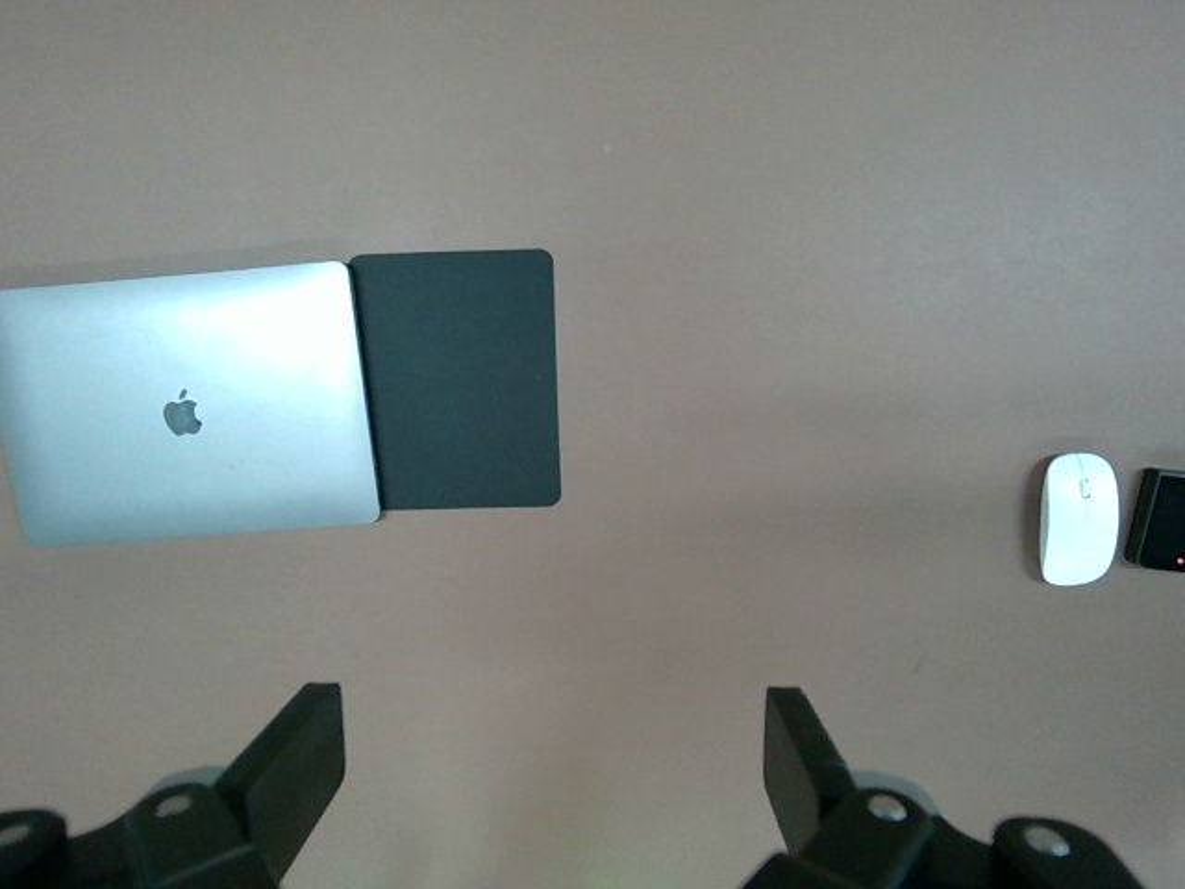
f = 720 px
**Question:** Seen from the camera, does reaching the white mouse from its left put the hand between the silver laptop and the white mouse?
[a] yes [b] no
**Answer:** a

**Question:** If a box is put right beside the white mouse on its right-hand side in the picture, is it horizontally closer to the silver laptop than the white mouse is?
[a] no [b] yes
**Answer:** a

